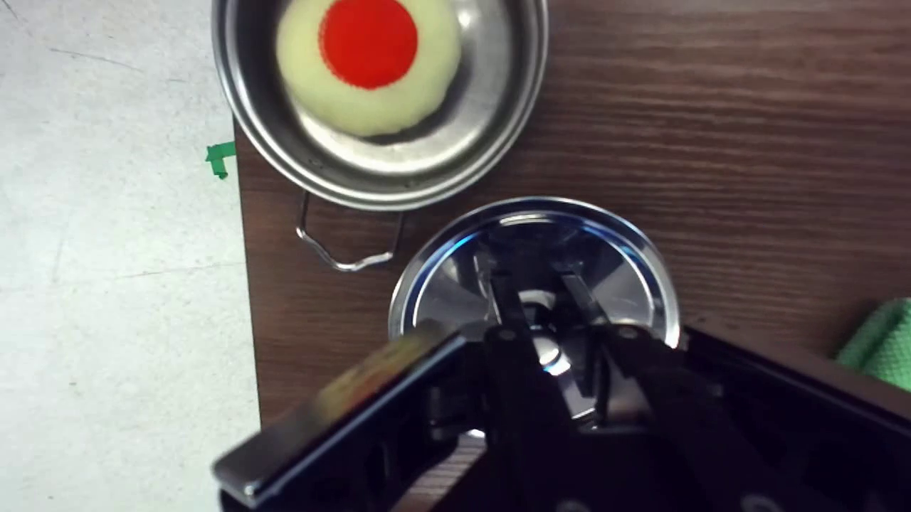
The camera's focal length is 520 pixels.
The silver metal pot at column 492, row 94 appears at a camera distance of 17.8 centimetres.
